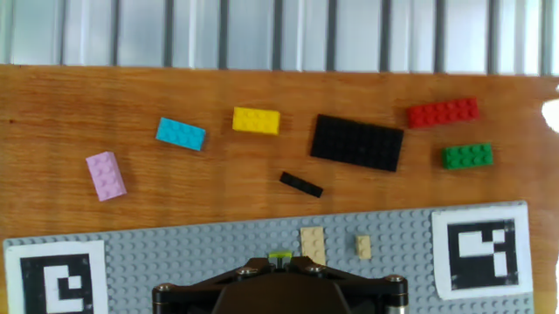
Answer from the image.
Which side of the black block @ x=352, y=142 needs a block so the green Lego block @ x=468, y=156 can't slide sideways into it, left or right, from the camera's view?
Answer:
right
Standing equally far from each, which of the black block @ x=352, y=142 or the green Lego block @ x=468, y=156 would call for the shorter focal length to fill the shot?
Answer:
the black block
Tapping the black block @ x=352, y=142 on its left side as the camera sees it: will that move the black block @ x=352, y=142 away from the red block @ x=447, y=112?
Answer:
no
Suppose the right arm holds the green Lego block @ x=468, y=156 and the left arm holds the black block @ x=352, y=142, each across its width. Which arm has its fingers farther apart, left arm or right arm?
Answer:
left arm
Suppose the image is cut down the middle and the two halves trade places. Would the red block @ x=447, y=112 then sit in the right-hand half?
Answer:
no
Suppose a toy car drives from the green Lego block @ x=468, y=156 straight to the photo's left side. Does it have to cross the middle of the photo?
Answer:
yes
